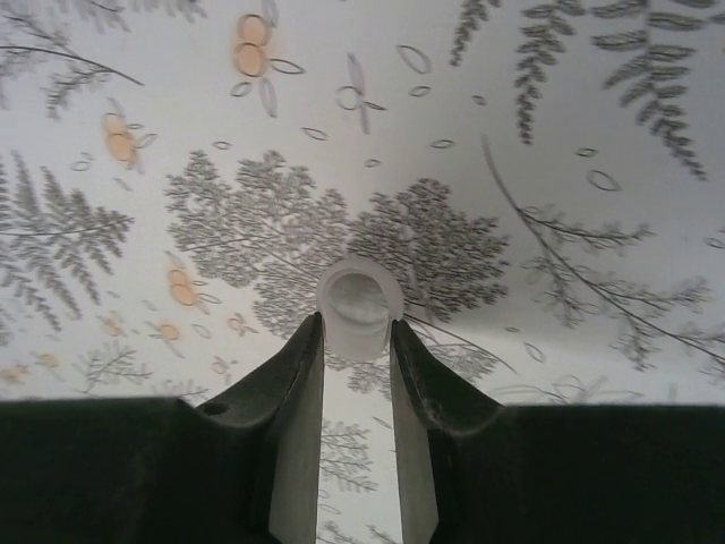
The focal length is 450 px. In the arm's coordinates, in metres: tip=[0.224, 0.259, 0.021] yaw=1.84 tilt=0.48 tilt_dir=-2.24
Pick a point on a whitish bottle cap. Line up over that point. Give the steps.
Whitish bottle cap: at (359, 300)
Spot straight below the gripper: (367, 312)
Error right in the image: about -0.003 m
Error up in the image: about 0.004 m
Image right, in the arm's axes = (cos(yaw), sin(yaw)) = (cos(1.84), sin(1.84)) = (-0.266, 0.964)
Image up, in the arm's axes = (-sin(yaw), cos(yaw)) = (-0.964, -0.266)
Move = error right * image right + error up * image up = -0.003 * (-0.266, 0.964) + 0.004 * (-0.964, -0.266) = (-0.003, -0.004) m
Target = tip + move = (0.224, 0.259) + (-0.003, -0.004) = (0.221, 0.255) m
Length of the move = sqrt((-0.003)^2 + (-0.004)^2) = 0.005 m
Already lined up (within 0.02 m)? 0.005 < 0.02, so yes
